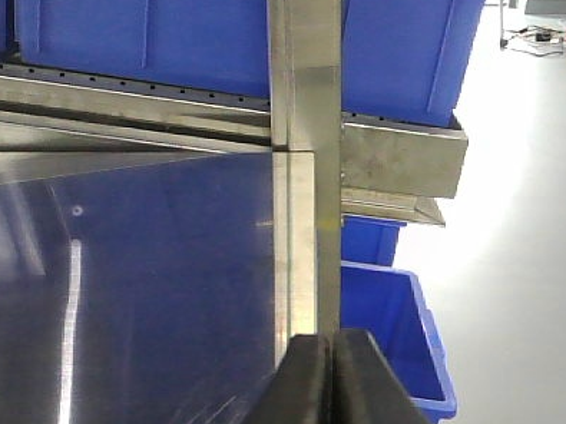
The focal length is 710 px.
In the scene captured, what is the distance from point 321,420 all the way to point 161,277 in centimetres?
36.9

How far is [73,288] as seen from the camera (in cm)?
43.7

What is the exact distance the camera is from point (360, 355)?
10.7cm

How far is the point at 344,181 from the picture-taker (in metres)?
0.730

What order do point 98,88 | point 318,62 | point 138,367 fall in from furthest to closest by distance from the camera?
point 98,88, point 318,62, point 138,367

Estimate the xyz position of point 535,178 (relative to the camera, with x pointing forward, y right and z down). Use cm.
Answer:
(252.2, 91.5, -12.2)

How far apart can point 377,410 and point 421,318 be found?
3.518 ft

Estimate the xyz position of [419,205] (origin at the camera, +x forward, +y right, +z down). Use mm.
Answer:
(759, 148, -7)

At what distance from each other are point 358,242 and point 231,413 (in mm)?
1074

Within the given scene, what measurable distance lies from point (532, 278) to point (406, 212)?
4.242 feet

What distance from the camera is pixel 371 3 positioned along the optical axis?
69.7 centimetres

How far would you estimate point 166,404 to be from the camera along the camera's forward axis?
0.343 metres

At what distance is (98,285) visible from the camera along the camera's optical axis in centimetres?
44.1

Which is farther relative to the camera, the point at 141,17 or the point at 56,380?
the point at 141,17

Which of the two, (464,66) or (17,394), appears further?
(464,66)

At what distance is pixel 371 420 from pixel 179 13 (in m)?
0.661

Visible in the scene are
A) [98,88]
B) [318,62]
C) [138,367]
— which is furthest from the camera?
[98,88]

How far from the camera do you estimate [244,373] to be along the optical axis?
0.364 meters

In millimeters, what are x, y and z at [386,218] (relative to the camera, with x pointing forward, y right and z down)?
(776, 114, 7)

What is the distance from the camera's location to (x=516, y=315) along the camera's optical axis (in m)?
1.758

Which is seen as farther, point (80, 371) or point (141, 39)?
point (141, 39)

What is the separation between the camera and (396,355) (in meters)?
1.199

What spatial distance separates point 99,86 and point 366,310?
2.458 ft
